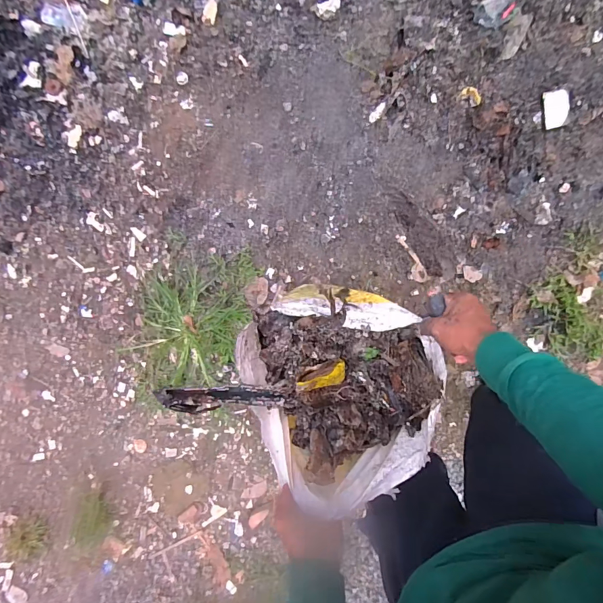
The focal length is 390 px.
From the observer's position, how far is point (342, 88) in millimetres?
1214

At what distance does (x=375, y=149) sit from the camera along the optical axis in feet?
3.92

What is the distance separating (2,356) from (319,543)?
53.51 inches

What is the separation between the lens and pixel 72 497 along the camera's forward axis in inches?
51.73

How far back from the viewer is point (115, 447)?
1.33 meters

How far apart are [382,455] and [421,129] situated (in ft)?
3.13

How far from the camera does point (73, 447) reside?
1355mm

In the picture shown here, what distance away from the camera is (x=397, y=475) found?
1.894 feet

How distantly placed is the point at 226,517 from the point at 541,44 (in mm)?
1726

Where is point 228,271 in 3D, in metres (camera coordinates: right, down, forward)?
(-0.232, -0.091, 1.260)

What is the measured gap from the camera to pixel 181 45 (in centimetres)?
127.9

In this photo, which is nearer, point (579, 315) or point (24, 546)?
point (579, 315)

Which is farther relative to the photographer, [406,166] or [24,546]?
[24,546]

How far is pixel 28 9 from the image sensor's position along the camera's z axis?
1.27m

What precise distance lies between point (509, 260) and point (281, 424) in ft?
3.14

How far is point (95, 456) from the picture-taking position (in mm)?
1344

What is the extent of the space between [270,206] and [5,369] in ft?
3.58

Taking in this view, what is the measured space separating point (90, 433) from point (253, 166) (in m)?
1.06

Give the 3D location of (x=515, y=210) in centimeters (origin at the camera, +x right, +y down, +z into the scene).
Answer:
(65.7, -27.7, 120.5)

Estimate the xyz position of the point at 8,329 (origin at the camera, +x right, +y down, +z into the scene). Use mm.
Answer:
(-1007, 102, 1366)
